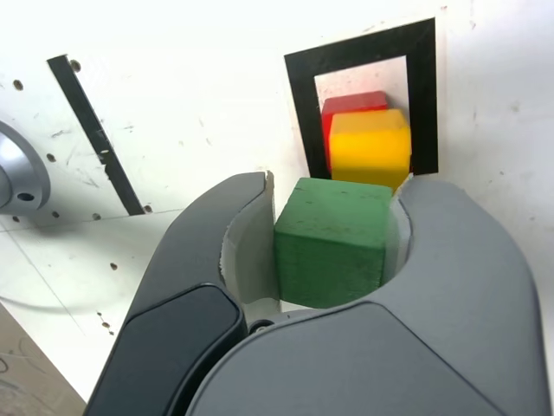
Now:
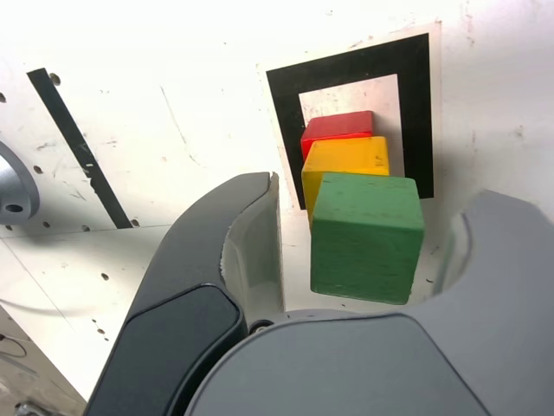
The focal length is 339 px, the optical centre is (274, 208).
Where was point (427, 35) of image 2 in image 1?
[433, 19]
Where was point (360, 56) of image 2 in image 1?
[372, 40]
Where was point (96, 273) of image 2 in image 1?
[105, 263]
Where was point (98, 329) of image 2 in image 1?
[103, 323]
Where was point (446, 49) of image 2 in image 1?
[450, 33]
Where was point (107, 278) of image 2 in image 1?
[116, 268]
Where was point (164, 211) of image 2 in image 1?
[177, 196]
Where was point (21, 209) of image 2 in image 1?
[32, 197]
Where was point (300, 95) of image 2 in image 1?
[316, 78]
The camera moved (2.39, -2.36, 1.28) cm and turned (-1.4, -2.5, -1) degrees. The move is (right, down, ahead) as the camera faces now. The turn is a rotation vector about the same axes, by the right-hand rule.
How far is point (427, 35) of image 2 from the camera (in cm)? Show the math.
In image 1: (433, 19)
Lens distortion: small
Corrected for the turn = (433, 19) rotated by (1.4, 2.5, 1) degrees = (457, 7)
Parallax in x = 457 - 427 = 30 px
Pixels from centre = 457 - 274 = 183 px
Depth = (focal length · move right - pixels from centre · move ahead) / parallax = (339 · 2.39 - 183 · 1.28) / 30 = (810.21 - 234.24) / 30 = 575.97 / 30 = 19.2 cm
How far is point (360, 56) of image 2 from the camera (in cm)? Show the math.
In image 1: (372, 40)
Lens distortion: small
Corrected for the turn = (372, 40) rotated by (1.4, 2.5, 1) degrees = (393, 29)
Parallax in x = 393 - 360 = 33 px
Pixels from centre = 393 - 274 = 119 px
Depth = (focal length · move right - pixels from centre · move ahead) / parallax = (339 · 2.39 - 119 · 1.28) / 33 = (810.21 - 152.32) / 33 = 657.89 / 33 = 19.9 cm
